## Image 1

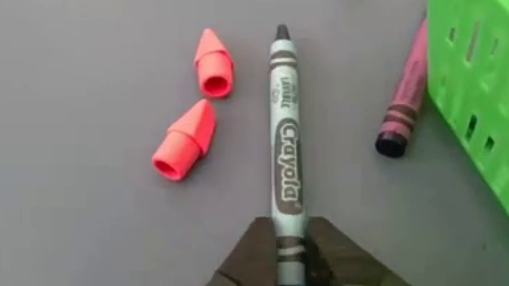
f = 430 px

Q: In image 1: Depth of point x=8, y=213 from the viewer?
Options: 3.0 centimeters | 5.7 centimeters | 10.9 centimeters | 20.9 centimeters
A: 10.9 centimeters
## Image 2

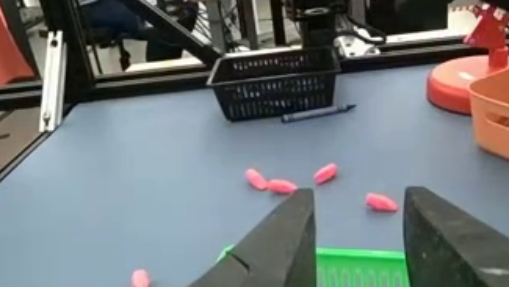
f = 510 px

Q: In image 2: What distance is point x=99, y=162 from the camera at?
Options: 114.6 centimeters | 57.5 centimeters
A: 57.5 centimeters
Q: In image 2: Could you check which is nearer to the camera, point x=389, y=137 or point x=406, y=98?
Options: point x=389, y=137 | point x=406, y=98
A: point x=389, y=137
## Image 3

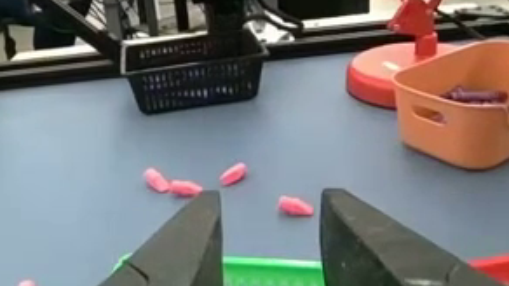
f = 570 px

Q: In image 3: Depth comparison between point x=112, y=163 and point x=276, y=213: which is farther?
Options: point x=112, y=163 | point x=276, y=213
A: point x=112, y=163
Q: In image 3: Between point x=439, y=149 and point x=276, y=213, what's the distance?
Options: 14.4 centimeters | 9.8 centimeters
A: 14.4 centimeters
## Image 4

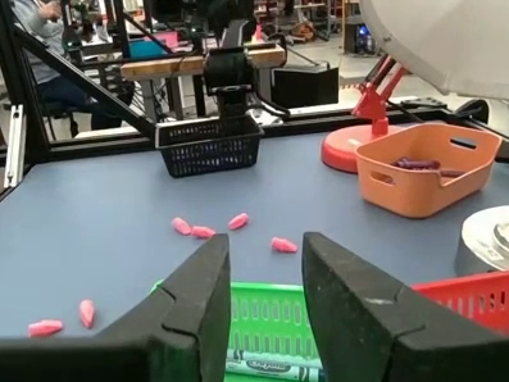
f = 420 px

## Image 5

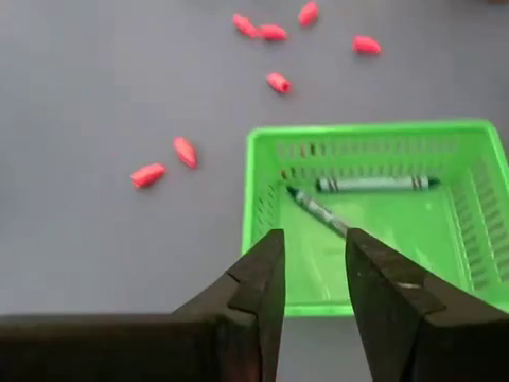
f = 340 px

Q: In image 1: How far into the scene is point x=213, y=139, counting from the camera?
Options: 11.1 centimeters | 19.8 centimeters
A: 11.1 centimeters
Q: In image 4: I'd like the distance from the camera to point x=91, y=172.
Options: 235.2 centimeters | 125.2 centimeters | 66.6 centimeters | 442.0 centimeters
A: 66.6 centimeters
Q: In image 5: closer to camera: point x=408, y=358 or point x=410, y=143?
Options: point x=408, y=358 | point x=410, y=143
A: point x=408, y=358
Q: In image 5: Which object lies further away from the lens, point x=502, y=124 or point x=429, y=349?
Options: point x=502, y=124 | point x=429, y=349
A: point x=502, y=124
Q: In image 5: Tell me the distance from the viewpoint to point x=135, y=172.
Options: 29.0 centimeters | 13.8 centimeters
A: 29.0 centimeters
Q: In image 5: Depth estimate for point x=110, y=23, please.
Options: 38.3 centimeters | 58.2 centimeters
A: 38.3 centimeters
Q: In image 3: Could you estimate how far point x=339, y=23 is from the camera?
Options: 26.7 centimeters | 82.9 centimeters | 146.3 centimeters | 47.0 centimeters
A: 82.9 centimeters
